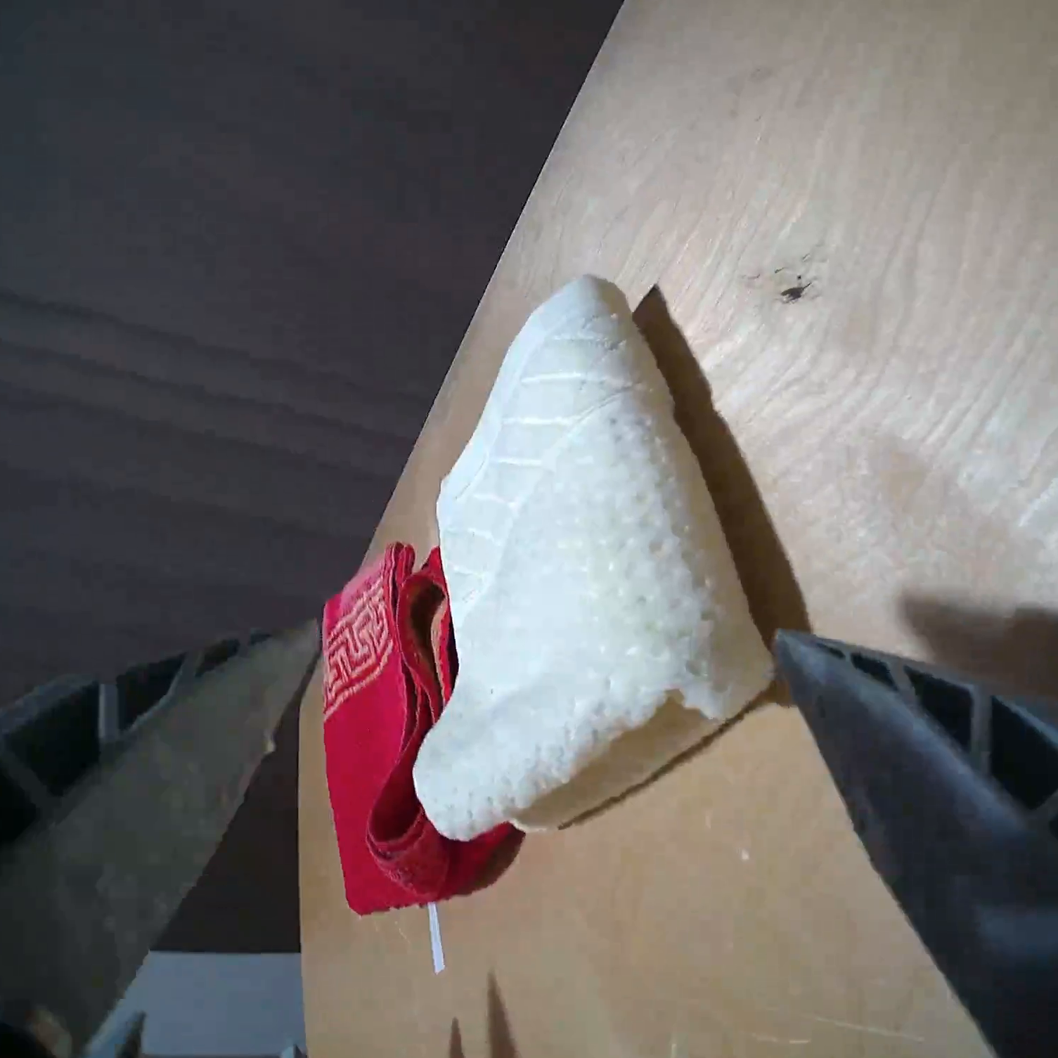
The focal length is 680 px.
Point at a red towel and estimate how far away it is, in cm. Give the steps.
Location: (387, 624)
Opposite edges: (378, 559), (435, 900)
Apparent size = √((435 − 378)² + (900 − 559)²) = 346 px
Physical size ≈ 18.2 cm
Distance from the camera = focal length × physical size / apparent size = 680 × 18.2 / 346 = 35.8 cm
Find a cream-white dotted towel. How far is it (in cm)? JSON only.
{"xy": [606, 639], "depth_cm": 19.4}
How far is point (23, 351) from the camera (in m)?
0.99
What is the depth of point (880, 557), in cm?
18.0
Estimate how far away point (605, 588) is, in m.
0.20
